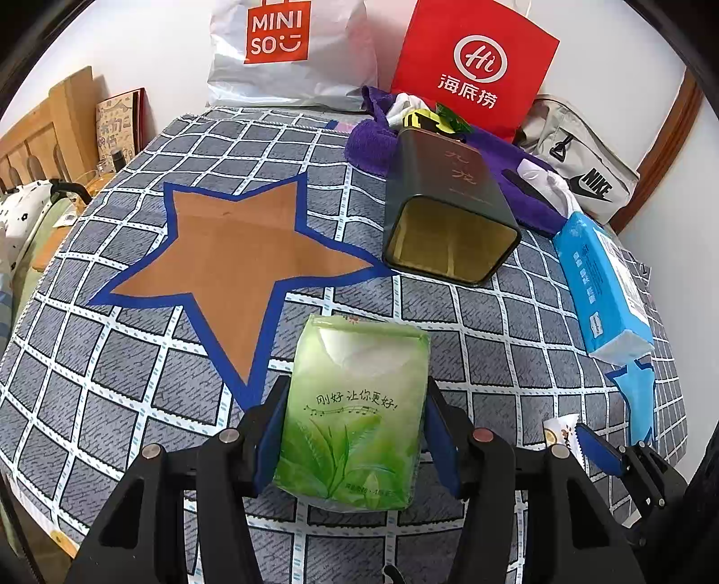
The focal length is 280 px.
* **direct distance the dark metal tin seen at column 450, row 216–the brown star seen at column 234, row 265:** 131 millimetres.
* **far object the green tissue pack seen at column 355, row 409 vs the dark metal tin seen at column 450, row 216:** The dark metal tin.
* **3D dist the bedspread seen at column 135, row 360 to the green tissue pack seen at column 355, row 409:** 121 millimetres.
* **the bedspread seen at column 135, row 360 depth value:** 113 millimetres.
